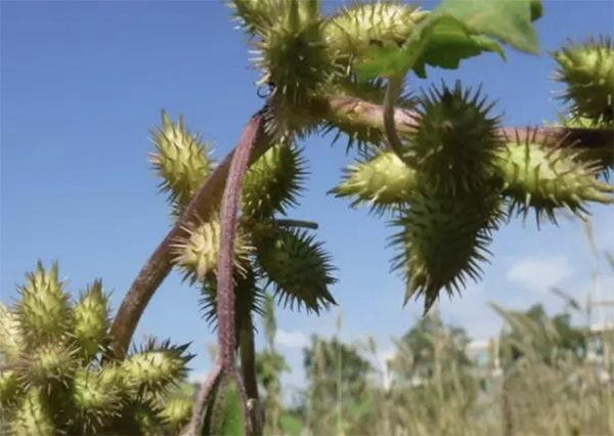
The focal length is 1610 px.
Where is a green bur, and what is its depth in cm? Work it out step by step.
Position in the image: (443, 241)
Edges: (405, 301), (484, 192)
Apparent span = sqrt((484 - 405)^2 + (301 - 192)^2) = 135 px
Real span: about 2.7 cm
Distance from the camera = focal length * real span / apparent span = 1610 * 2.7 / 135 = 32.2 cm
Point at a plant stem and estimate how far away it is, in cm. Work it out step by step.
Position in the image: (164, 249)
Edges: (113, 355), (260, 120)
Apparent span = sqrt((260 - 113)^2 + (355 - 120)^2) = 277 px
Real span: about 6.7 cm
Distance from the camera = focal length * real span / apparent span = 1610 * 6.7 / 277 = 38.9 cm
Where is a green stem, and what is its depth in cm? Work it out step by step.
Position in the image: (390, 116)
Edges: (391, 77), (402, 161)
Apparent span = sqrt((402 - 391)^2 + (161 - 77)^2) = 85 px
Real span: about 1.7 cm
Distance from the camera = focal length * real span / apparent span = 1610 * 1.7 / 85 = 32.2 cm
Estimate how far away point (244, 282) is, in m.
0.38
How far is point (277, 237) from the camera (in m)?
0.39
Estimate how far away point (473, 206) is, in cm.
32.6
